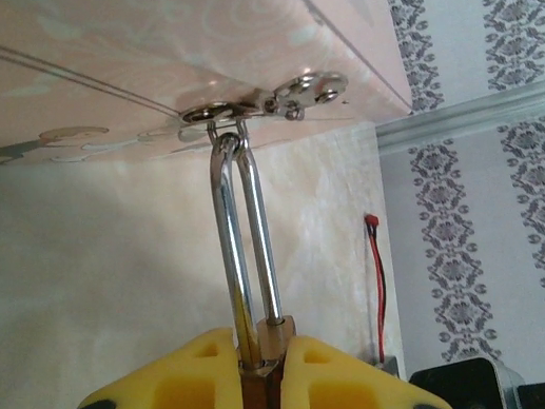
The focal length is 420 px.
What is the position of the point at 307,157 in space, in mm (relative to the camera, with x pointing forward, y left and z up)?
(316, -26, 35)

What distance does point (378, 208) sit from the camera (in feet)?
1.795

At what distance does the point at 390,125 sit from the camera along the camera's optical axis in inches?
27.30

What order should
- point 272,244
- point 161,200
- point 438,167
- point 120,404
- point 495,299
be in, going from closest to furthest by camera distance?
point 120,404 → point 161,200 → point 272,244 → point 495,299 → point 438,167

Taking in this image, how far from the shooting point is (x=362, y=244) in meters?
0.421

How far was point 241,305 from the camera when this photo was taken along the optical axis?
0.082 meters

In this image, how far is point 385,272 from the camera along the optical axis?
19.76 inches

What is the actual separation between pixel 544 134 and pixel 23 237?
695 mm

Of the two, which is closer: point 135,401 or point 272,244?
point 135,401

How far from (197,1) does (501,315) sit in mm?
609

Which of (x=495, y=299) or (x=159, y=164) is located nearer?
(x=159, y=164)

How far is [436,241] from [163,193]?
0.547 meters

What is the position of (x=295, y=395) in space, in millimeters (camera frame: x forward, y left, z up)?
(66, -4, -31)

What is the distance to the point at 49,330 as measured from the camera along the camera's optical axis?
10.2cm

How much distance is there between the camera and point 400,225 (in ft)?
2.144

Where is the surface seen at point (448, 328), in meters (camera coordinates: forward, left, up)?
(0.563, -0.237, -0.167)

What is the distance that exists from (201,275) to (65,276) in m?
0.062

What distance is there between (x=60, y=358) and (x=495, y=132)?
690mm

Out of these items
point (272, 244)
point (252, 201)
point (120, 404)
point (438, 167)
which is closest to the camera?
point (120, 404)

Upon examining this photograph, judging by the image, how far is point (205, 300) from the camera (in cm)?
16.3

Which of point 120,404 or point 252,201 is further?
point 252,201

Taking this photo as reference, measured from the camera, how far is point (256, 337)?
84 millimetres

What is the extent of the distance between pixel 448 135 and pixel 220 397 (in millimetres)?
688
